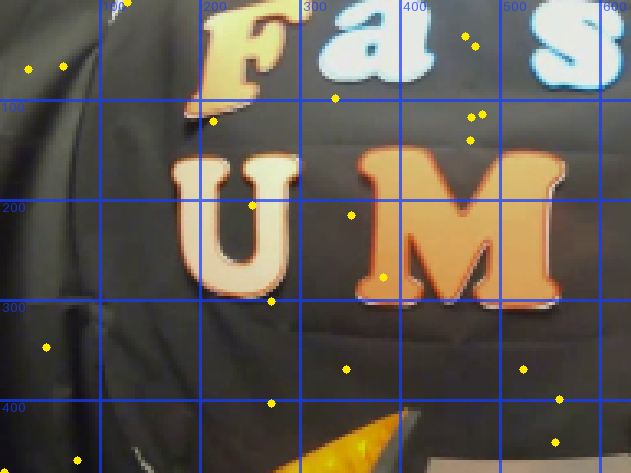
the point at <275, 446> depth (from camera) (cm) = 89.4
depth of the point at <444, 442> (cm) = 75.0
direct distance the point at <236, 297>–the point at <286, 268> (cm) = 14.3
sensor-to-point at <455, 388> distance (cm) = 73.7
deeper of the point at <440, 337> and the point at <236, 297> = point at <236, 297>
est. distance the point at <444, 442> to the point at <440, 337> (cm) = 26.1
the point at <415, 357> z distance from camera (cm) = 76.1
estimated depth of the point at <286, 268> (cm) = 84.4
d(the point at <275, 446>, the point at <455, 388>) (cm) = 46.3
